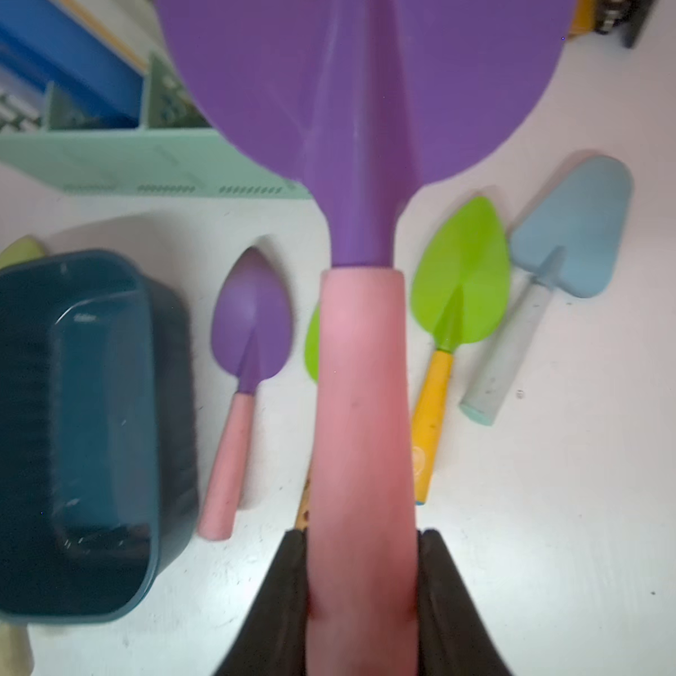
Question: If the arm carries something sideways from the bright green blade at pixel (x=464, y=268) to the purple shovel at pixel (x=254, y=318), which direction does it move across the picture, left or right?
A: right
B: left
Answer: B: left

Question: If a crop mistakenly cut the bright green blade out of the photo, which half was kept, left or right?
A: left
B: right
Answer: A: left

